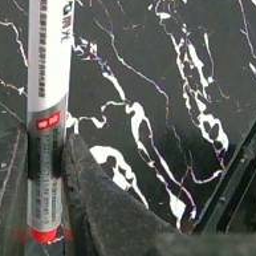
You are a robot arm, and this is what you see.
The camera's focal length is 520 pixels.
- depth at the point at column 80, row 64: 33.6 centimetres
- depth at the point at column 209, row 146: 43.1 centimetres
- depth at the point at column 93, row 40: 34.6 centimetres
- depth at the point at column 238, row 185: 45.0 centimetres
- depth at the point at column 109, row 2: 36.0 centimetres
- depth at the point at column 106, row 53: 35.4 centimetres
